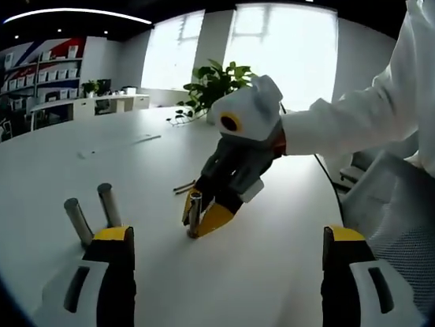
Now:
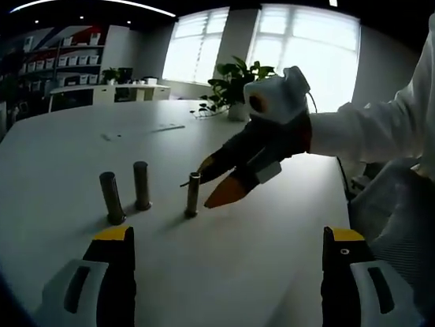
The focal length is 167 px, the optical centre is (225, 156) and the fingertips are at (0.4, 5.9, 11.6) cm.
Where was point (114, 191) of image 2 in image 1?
[80, 218]
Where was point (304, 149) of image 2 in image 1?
[281, 153]
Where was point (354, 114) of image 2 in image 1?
[327, 109]
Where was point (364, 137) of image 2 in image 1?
[340, 131]
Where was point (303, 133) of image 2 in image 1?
[278, 143]
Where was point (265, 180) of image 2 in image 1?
[250, 198]
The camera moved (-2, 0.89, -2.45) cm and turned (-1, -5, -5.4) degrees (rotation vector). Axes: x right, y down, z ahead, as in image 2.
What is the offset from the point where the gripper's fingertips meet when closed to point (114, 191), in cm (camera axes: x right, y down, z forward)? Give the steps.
Match in image 1: (80, 218)
Lens distortion: too large to triangulate
Depth ≈ 15.3 cm
Right of the camera ≈ -12.4 cm
Down from the camera ≈ 3.9 cm
Offset = (right, down, depth) − fingertips = (-12.4, 3.9, 15.3) − (0.4, 5.9, 11.6) = (-12.8, -2.0, 3.7) cm
Between the fingers? no
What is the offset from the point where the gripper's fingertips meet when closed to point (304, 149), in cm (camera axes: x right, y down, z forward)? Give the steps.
Match in image 1: (281, 153)
Lens distortion: small
Without the rotation = (281, 153) rotated by (1, 5, 5.4) degrees = (298, 156)
Disparity in y = 156 − 149 = 7 px, too small to triangulate
Depth ≈ 22.5 cm
Right of the camera ≈ 11.5 cm
Down from the camera ≈ -1.0 cm
Offset = (right, down, depth) − fingertips = (11.5, -1.0, 22.5) − (0.4, 5.9, 11.6) = (11.1, -6.9, 10.9) cm
Between the fingers? no
